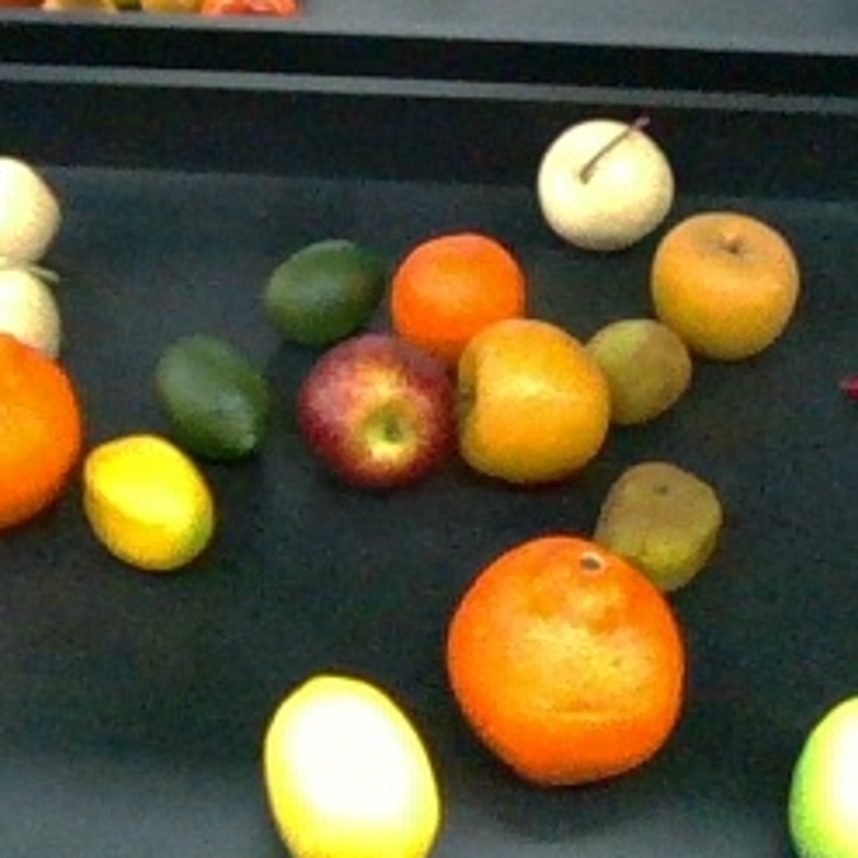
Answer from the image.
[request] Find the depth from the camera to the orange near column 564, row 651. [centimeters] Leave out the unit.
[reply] 55.8
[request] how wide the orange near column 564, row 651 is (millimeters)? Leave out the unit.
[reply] 100
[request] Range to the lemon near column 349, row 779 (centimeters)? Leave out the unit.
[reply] 53.0
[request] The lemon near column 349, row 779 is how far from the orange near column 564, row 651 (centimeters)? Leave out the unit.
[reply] 10.0
